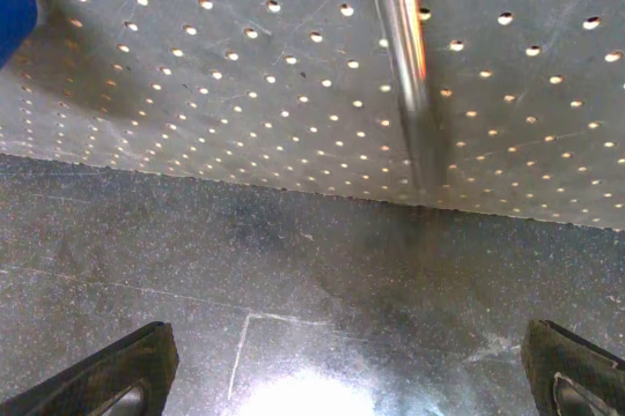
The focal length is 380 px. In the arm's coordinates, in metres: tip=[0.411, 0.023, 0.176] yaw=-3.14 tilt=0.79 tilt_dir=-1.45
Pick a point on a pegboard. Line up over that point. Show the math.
Pegboard: at (232, 91)
Spot straight below the gripper: (379, 327)
Error right in the picture ≈ -0.070 m
Error up in the picture ≈ 0.111 m
Picture right, in the arm's axes = (cos(yaw), sin(yaw)) = (cos(-3.14), sin(-3.14)) = (-1.000, -0.002)
Picture up, in the arm's axes = (-sin(yaw), cos(yaw)) = (0.002, -1.000)
Move = error right × picture right + error up × picture up = -0.070 × (-1.000, -0.002) + 0.111 × (0.002, -1.000) = (0.070, -0.111) m
New position = tip + move = (0.411, 0.023) + (0.070, -0.111) = (0.481, -0.088) m
Length of the move = √(0.070² + (-0.111)²) = 0.131 m
Lined up before moving (within 0.02 m)? 0.131 ≥ 0.02, so no
